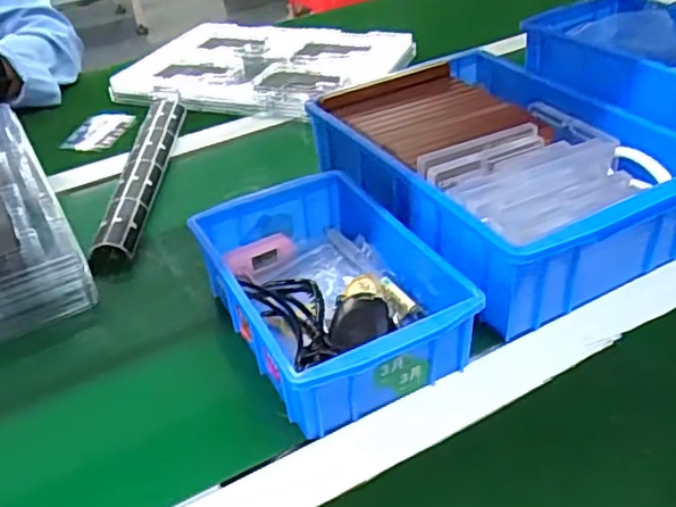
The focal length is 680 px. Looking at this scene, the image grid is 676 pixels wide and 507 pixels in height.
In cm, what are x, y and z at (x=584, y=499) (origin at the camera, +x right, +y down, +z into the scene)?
(13.4, 13.4, 37.1)

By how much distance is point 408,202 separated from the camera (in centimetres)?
52.5

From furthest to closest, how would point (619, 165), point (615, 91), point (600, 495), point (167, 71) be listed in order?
point (167, 71)
point (615, 91)
point (619, 165)
point (600, 495)

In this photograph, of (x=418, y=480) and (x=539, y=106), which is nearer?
(x=418, y=480)

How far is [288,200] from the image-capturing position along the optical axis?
543 millimetres

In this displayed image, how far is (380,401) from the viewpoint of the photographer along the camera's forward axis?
0.425 meters

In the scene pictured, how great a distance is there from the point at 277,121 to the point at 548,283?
417 mm

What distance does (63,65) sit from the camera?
913mm

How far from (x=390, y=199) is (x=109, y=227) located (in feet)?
0.811

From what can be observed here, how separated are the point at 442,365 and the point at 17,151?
469mm

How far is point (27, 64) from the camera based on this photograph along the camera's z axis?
0.863 metres

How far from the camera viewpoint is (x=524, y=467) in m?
0.386

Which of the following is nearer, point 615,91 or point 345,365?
point 345,365

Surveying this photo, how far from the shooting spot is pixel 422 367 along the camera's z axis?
0.430 m

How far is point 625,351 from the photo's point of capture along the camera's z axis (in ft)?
1.484

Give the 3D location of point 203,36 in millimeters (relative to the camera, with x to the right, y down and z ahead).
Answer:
(-194, -313, 978)

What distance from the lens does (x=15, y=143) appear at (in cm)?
67.5

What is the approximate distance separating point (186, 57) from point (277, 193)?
0.460 meters

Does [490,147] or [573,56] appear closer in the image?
[490,147]

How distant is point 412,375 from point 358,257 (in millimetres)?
125

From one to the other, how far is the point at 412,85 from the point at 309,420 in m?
0.380

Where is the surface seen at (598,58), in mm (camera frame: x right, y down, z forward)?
(219, -164, 575)

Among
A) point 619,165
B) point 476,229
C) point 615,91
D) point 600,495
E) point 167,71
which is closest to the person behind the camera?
point 600,495
